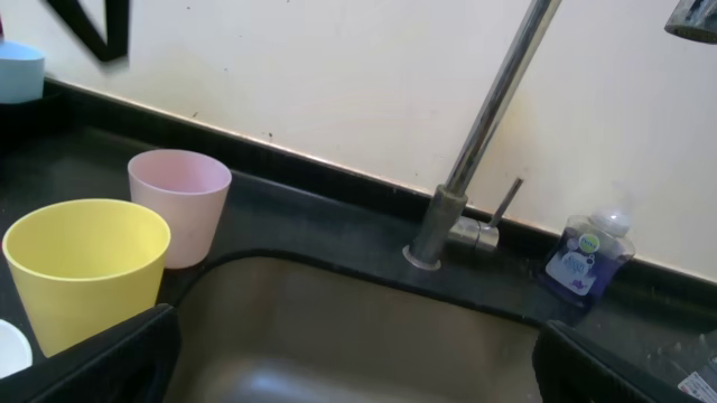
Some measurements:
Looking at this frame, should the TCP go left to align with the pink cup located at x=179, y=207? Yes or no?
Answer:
Yes.
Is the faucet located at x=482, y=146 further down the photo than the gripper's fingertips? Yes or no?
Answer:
No.
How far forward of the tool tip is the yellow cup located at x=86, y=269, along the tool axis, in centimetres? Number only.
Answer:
11.4
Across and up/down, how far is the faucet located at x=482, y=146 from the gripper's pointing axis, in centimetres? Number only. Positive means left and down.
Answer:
-11.7, 4.3
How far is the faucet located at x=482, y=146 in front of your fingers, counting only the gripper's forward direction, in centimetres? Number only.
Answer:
27.6
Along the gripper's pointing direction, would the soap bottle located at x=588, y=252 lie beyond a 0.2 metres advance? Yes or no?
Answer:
Yes.
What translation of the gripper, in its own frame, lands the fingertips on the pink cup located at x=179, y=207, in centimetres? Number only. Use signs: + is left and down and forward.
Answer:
13.5, 5.4, 16.6
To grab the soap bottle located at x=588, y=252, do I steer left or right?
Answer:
right
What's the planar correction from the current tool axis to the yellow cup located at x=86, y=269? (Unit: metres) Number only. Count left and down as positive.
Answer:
0.176, 0.071
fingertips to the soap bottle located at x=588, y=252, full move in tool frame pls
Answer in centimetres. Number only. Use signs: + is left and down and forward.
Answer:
-26.3, 17.2, 28.1
